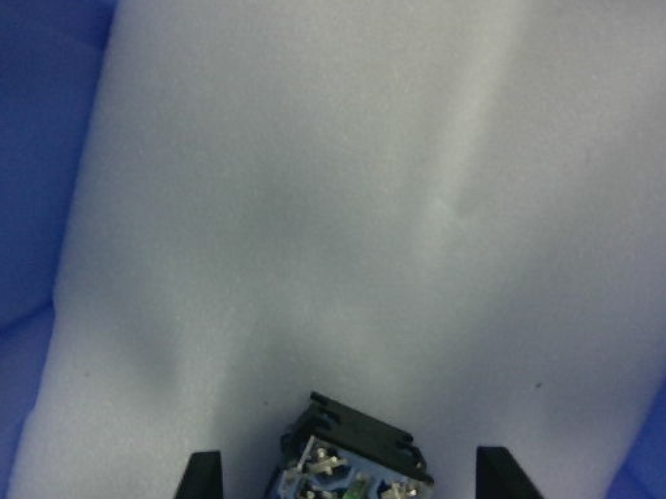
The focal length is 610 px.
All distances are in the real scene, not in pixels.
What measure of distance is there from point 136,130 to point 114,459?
0.319 ft

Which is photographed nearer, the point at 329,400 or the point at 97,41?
the point at 97,41

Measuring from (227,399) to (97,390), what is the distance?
3.8 cm

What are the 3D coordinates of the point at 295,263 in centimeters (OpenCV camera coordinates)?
(-1.1, 0.4, 17.1)

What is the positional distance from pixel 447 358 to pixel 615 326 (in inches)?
1.87

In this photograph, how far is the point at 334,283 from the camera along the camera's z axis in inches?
6.78

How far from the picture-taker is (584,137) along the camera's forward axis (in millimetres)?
167

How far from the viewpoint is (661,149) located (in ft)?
0.548

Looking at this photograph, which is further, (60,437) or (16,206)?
(60,437)

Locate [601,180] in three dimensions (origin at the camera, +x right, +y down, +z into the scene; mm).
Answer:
(73, -19, 168)

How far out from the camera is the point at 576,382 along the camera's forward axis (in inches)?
6.97

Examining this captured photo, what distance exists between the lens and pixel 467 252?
171 mm

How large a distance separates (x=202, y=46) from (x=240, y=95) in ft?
0.053

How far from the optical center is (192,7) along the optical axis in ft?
0.520

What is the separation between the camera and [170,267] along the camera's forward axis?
0.170 meters

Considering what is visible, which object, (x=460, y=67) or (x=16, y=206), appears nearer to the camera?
(x=16, y=206)

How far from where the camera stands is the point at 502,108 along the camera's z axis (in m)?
0.165

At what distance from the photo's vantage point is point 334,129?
16.6 centimetres

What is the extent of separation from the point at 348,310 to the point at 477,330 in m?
0.037

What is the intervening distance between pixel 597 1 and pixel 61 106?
13.9cm

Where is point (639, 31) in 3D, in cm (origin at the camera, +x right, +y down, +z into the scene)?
(8.0, -5.7, 16.3)
